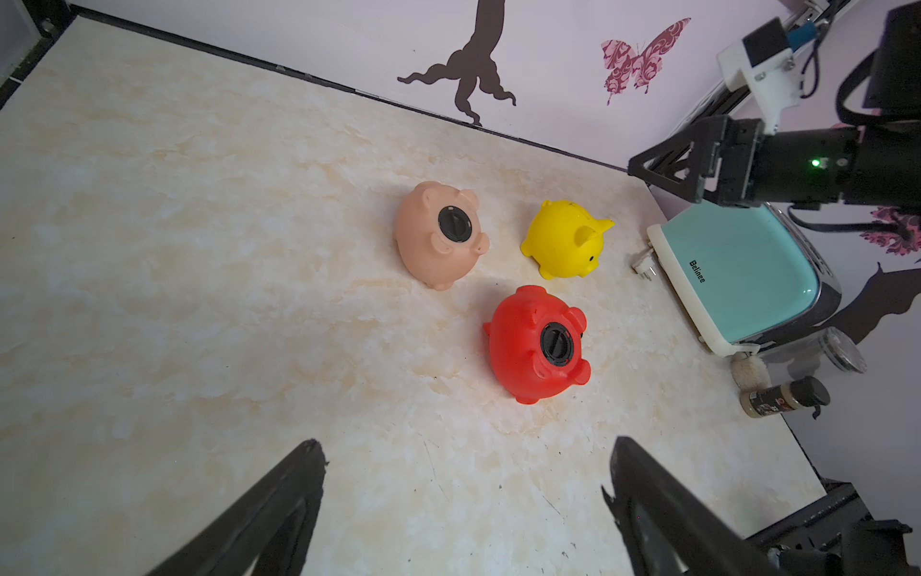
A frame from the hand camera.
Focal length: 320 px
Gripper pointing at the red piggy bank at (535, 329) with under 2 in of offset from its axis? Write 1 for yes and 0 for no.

0

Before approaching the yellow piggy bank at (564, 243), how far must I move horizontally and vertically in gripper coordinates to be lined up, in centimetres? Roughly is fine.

Right 15 cm, down 8 cm.

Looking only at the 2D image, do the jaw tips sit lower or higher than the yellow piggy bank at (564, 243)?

Lower.

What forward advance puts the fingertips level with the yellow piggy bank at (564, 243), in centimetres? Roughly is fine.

37 cm.

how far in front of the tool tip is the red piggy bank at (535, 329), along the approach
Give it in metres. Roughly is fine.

0.21 m.

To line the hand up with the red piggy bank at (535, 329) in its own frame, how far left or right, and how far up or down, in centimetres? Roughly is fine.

Right 7 cm, down 11 cm.

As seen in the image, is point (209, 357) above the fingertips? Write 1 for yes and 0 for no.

1.

